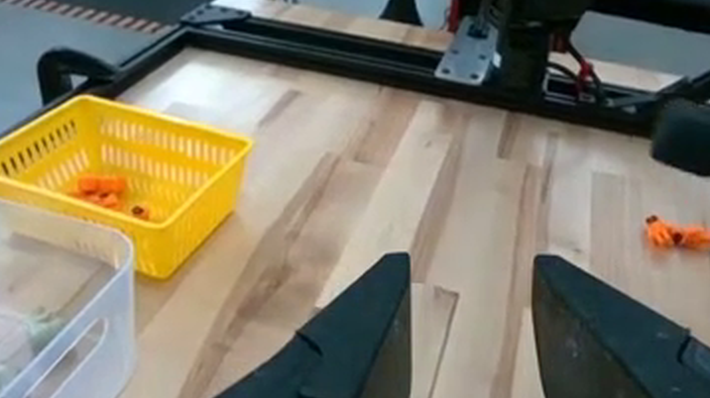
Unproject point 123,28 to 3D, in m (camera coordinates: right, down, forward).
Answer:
(-1.003, -0.749, 2.879)

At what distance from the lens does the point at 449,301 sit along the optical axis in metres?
0.43

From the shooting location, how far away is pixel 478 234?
48.6cm

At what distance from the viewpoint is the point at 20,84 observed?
2.44m

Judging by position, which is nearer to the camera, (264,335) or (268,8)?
(264,335)

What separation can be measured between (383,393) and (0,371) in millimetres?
361

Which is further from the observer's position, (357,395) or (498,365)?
(498,365)

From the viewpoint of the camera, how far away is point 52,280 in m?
0.42

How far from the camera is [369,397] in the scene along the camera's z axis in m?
0.06

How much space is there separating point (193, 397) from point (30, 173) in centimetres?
22.1

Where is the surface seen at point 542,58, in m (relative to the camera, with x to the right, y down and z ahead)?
(0.189, -0.141, 0.626)

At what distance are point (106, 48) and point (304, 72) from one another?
230.1 cm

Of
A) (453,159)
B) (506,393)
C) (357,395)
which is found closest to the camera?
(357,395)

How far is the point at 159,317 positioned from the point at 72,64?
0.32 m

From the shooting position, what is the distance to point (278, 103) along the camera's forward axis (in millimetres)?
632

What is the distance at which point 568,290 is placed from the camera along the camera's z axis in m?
0.09

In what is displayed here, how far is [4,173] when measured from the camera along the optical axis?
457 mm

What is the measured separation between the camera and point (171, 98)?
63.0cm

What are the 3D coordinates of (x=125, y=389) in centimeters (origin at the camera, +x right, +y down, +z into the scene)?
(-12.3, 10.3, 36.6)

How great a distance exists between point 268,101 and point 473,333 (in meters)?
0.33

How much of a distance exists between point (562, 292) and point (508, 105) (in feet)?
1.92

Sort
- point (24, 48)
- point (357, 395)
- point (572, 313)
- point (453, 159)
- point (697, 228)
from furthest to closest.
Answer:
point (24, 48) > point (453, 159) > point (697, 228) > point (572, 313) > point (357, 395)

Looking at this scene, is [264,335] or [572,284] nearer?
[572,284]
